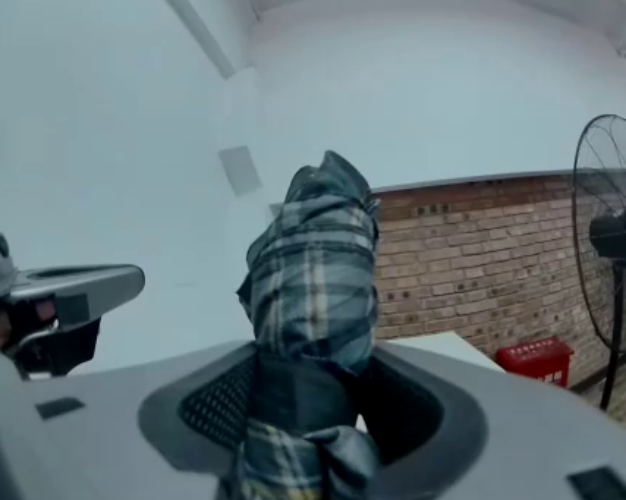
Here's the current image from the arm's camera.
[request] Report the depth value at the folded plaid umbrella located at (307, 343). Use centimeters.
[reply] 8.7
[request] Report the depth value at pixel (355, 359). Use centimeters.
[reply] 9.0
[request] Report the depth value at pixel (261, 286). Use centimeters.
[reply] 9.9
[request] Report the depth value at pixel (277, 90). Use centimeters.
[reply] 109.1
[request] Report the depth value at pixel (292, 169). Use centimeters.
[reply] 104.9
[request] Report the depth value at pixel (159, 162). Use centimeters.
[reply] 57.3
